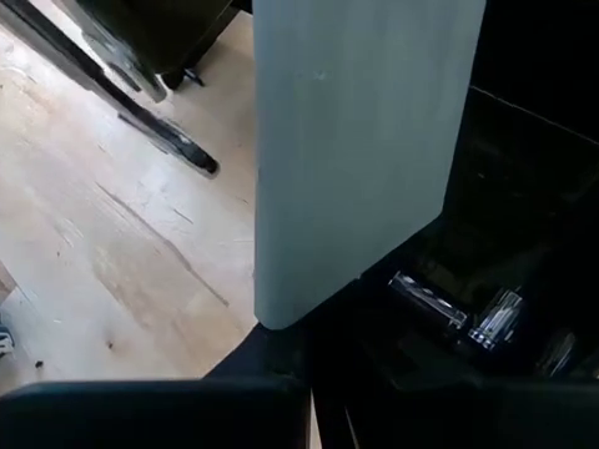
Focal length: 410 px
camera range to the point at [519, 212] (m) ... 0.19
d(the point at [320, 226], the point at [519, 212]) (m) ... 0.15
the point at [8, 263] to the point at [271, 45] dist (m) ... 0.30
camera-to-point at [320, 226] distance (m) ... 0.08
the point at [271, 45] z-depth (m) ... 0.06
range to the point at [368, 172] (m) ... 0.08
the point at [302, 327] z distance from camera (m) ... 0.08
